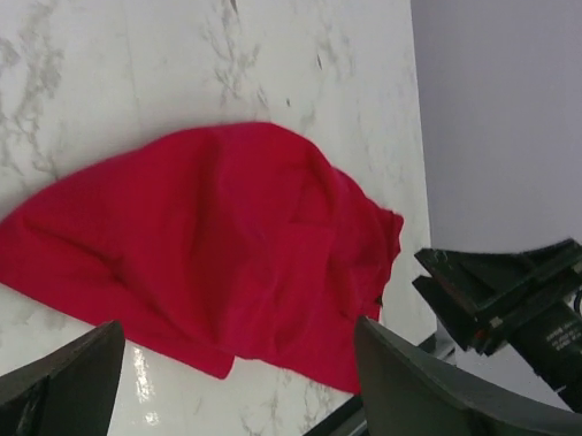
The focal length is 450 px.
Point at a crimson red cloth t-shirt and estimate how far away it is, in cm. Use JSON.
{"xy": [220, 238], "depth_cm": 28.2}
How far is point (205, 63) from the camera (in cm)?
33.8
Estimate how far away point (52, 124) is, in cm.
24.9
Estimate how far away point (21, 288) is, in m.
0.23
